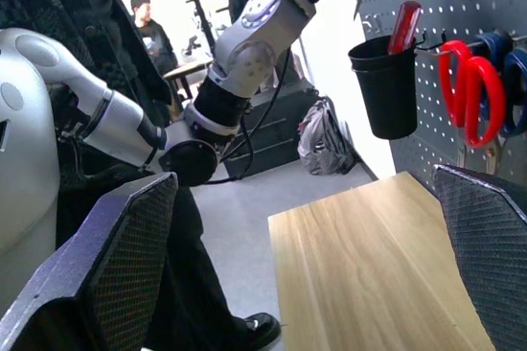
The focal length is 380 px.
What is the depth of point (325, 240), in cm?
61.4
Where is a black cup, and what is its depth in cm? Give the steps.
Pixel: (386, 76)
Edge pixels: (361, 89), (415, 87)
Apparent size = √((415 − 361)² + (89 − 87)²) = 54 px
True size ≈ 6.1 cm
Distance = focal length × true size ÷ apparent size = 380 × 6.1 ÷ 54 = 42.9 cm
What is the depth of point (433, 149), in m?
0.607
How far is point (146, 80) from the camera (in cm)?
90.0
